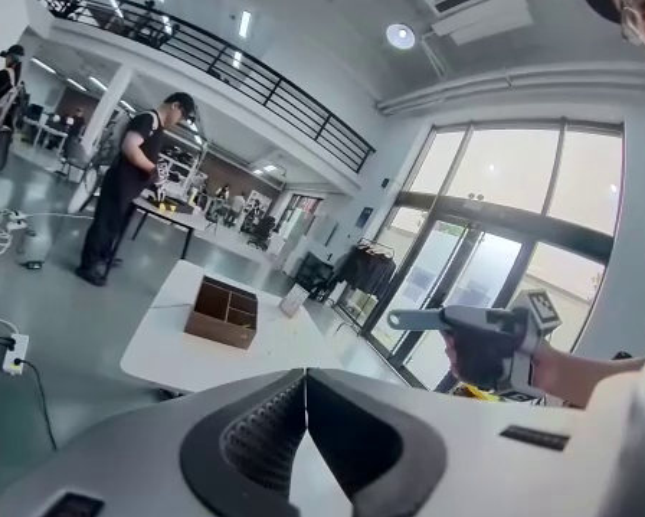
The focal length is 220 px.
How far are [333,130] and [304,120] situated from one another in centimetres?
68.8

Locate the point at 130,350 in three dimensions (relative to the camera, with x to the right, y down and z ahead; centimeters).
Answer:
(-40.0, 19.5, 33.5)

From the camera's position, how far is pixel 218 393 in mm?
71

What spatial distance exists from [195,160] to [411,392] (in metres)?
4.541

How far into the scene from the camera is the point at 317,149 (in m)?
4.177

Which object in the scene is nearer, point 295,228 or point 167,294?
point 167,294

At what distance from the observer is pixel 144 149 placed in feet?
3.612

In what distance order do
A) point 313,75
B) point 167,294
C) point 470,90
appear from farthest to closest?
point 313,75
point 470,90
point 167,294

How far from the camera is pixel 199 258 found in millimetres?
3056

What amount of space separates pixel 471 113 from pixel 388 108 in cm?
194.6

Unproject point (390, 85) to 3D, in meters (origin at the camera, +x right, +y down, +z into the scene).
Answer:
(1.651, -3.982, 4.232)

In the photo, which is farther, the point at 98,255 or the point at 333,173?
the point at 333,173

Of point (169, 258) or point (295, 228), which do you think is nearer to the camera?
point (169, 258)

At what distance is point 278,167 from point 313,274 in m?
2.923

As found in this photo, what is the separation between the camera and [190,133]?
428.1 cm

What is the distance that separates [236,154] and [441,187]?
4806 millimetres

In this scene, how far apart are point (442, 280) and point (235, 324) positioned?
10.249ft

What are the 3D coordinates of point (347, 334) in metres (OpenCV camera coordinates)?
(0.424, 1.247, 3.451)

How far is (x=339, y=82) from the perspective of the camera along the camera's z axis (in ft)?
13.318

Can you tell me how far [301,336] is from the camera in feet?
2.844

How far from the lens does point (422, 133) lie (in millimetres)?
4103

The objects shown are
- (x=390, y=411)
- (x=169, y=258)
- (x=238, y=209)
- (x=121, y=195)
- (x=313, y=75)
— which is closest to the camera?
(x=390, y=411)

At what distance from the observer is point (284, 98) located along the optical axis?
12.264ft
